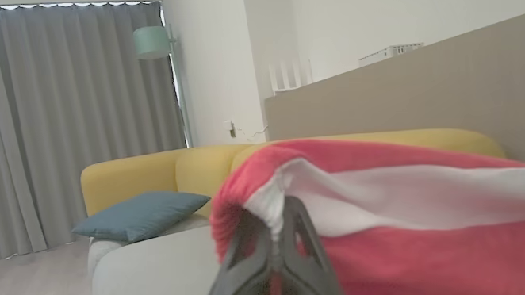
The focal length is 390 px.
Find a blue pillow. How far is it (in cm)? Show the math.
Pixel: (136, 218)
Edge pixels: (94, 237), (198, 195)
Span in pixels = √((198 - 94)² + (237 - 195)²) = 112 px
Actual span ≈ 50.8 cm
Depth = focal length × actual span / span in pixels = 390 × 50.8 / 112 = 176.9 cm
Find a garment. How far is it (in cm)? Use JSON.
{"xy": [503, 258], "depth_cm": 13.8}
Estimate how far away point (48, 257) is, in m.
3.06
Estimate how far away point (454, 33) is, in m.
1.22
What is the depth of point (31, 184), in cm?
334.6
